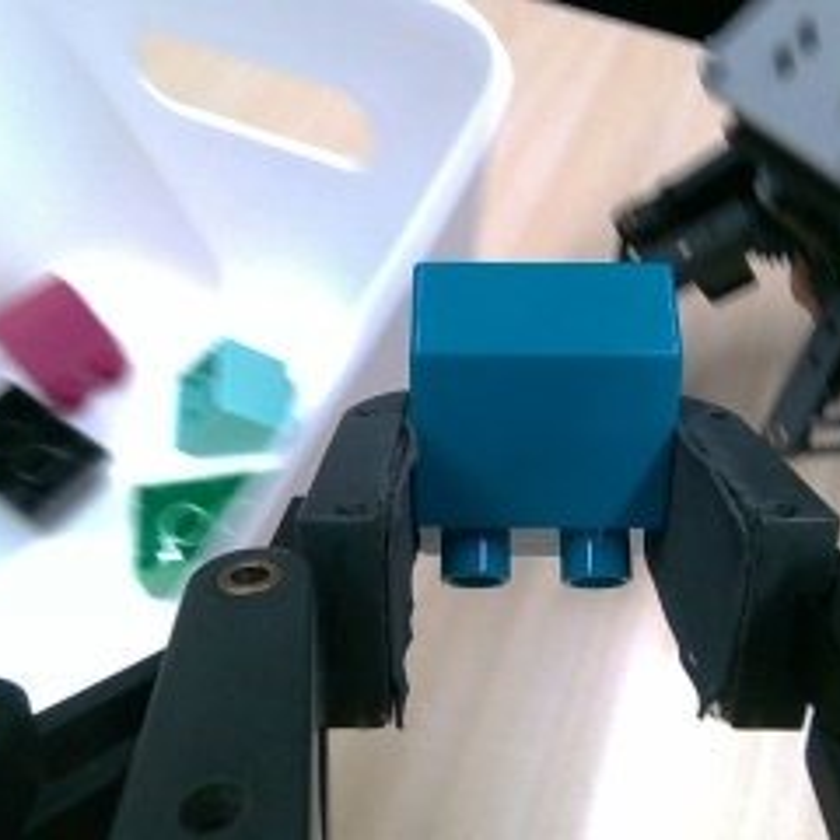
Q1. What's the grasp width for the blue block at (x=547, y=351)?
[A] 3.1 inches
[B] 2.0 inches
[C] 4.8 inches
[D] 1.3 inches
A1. D

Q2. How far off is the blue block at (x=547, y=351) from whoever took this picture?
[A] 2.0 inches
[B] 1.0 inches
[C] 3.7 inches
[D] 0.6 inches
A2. C

